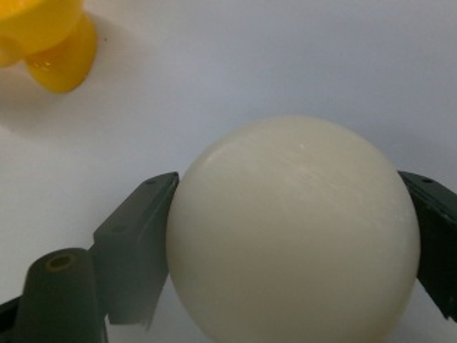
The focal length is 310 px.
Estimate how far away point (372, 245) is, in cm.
7.3
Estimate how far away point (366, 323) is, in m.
0.072
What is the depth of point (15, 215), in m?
0.151
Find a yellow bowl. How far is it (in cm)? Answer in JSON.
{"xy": [9, 32], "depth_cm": 11.8}
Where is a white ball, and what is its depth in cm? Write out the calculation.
Location: (293, 232)
Edge pixels: (167, 231), (417, 231)
Apparent span = 417 - 167 = 250 px
Physical span: about 6.3 cm
Distance = focal length * physical span / apparent span = 310 * 6.3 / 250 = 7.8 cm
